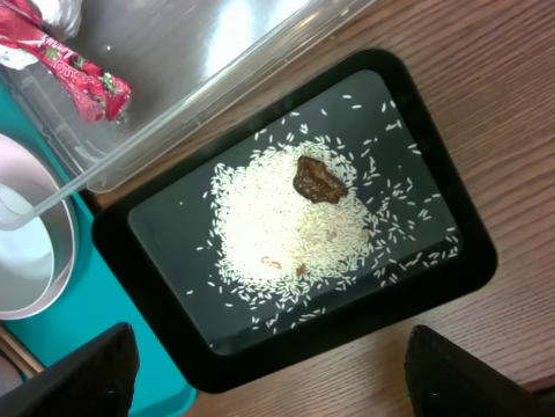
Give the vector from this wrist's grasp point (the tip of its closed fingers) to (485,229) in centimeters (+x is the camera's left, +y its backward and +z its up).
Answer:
(-14.7, -17.0, 2.0)

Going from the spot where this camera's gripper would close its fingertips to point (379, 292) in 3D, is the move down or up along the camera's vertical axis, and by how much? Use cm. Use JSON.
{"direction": "down", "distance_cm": 3.7}

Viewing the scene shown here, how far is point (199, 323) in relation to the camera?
14.02 inches

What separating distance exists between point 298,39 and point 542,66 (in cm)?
17.2

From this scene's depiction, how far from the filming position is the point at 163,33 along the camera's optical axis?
29.1cm

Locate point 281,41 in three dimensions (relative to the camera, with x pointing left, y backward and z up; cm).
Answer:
(-0.3, -27.7, 12.4)

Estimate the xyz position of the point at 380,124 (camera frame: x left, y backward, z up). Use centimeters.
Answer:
(-7.9, -28.6, 6.4)

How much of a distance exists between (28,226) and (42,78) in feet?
0.452

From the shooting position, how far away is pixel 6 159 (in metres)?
0.331

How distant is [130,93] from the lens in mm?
260

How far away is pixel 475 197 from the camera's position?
0.955ft

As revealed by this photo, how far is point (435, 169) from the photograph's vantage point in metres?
0.287

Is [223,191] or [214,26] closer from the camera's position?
[214,26]

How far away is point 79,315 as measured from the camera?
37.4cm

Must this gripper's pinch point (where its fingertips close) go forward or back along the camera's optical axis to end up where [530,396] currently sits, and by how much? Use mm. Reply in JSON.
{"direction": "back", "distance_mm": 34}

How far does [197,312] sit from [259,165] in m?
0.154

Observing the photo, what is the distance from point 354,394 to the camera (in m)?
0.355

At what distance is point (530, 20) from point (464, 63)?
0.155 feet

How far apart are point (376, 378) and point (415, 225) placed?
15.1 cm

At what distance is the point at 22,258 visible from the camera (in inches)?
14.20

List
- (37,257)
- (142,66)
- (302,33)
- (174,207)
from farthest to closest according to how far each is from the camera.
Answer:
(37,257) > (174,207) > (142,66) > (302,33)

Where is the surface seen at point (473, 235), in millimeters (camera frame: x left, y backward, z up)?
(-150, -289, -21)

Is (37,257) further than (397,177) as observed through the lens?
Yes

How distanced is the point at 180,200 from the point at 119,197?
5.7 cm

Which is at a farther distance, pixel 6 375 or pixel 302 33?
pixel 6 375

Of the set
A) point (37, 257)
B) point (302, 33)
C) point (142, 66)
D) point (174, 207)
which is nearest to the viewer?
point (302, 33)

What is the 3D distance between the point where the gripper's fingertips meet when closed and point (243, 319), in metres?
0.264
